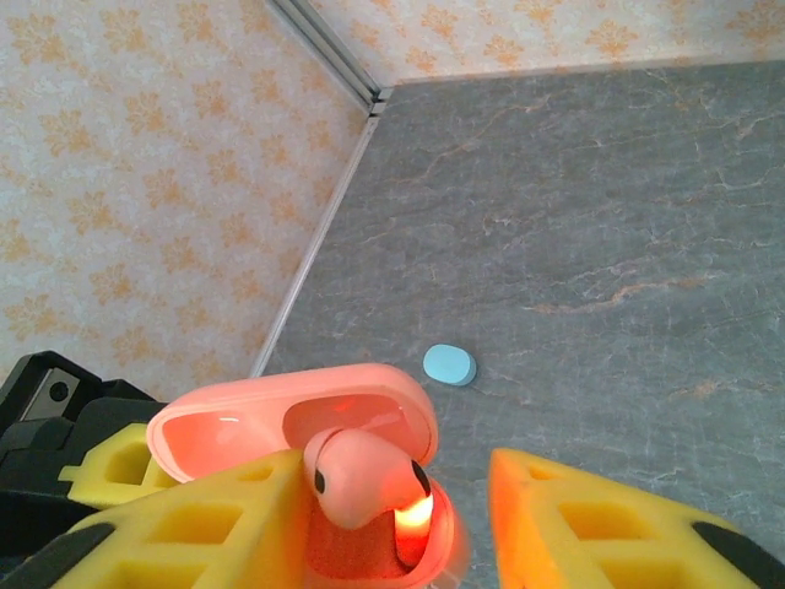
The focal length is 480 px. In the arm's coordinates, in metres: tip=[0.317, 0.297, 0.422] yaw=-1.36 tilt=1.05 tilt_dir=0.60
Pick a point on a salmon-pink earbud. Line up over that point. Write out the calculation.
Salmon-pink earbud: pixel (361, 475)
Spot straight below the gripper: (399, 470)
Gap right in the picture ≈ 0.002 m
Gap up in the picture ≈ -0.002 m
Picture right, in the arm's axes = (cos(yaw), sin(yaw)) = (cos(-1.36), sin(-1.36)) = (0.209, -0.978)
Picture up, in the arm's axes = (-sin(yaw), cos(yaw)) = (0.978, 0.209)
Move = gap right · picture right + gap up · picture up = 0.002 · (0.209, -0.978) + (-0.002) · (0.978, 0.209) = (-0.002, -0.002) m
Goal = tip + move = (0.317, 0.297) + (-0.002, -0.002) = (0.315, 0.295) m
Length of the move = √((-0.002)² + (-0.002)²) = 0.003 m
Lined up before the move (within 0.02 m)? 0.003 < 0.02, so yes
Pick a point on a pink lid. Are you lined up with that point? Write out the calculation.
Pink lid: pixel (216, 428)
Spot straight below the gripper: (399, 470)
Gap right in the picture ≈ -0.031 m
Gap up in the picture ≈ 0.008 m
Picture right, in the arm's axes = (cos(yaw), sin(yaw)) = (cos(-1.36), sin(-1.36)) = (0.209, -0.978)
Picture up, in the arm's axes = (-sin(yaw), cos(yaw)) = (0.978, 0.209)
Move = gap right · picture right + gap up · picture up = -0.031 · (0.209, -0.978) + 0.008 · (0.978, 0.209) = (0.001, 0.032) m
Goal = tip + move = (0.317, 0.297) + (0.001, 0.032) = (0.318, 0.329) m
Length of the move = √(0.001² + 0.032²) = 0.032 m
Lined up (within 0.02 m)? 0.032 ≥ 0.02, so no
